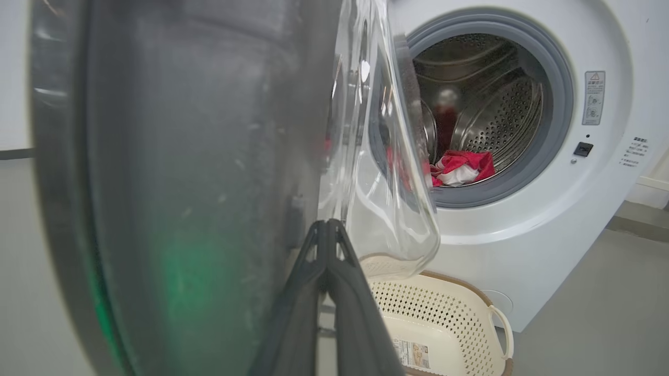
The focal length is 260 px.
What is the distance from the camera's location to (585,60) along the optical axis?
1.080ft

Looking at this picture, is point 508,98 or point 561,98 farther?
point 508,98

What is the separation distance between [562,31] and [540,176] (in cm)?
21.9

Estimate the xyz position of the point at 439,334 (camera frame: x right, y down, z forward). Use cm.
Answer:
(23.9, 33.3, 55.1)

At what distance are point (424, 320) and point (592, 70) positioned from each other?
550 millimetres

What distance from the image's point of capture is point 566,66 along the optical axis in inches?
13.40

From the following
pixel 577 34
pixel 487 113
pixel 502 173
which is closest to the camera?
pixel 577 34

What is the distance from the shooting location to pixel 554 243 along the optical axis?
0.435 m

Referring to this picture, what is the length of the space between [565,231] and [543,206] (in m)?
0.056

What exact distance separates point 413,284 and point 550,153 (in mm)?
358

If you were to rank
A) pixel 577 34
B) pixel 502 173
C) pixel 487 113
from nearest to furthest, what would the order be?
pixel 577 34, pixel 502 173, pixel 487 113

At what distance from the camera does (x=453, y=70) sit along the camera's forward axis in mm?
633

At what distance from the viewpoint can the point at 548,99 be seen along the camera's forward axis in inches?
14.51

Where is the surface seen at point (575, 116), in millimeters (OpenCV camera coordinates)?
(366, -102, 361)

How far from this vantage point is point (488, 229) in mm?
478

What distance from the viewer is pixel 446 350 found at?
521mm

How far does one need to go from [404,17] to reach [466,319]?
0.582m

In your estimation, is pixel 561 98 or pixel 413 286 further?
pixel 413 286

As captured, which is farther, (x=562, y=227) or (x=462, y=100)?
(x=462, y=100)

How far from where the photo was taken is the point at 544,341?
0.550 metres

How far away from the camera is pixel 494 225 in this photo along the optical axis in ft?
1.550

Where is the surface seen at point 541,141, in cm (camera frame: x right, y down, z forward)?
(33.6, -6.8, 39.4)

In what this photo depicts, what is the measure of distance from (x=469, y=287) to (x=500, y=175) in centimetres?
23.9
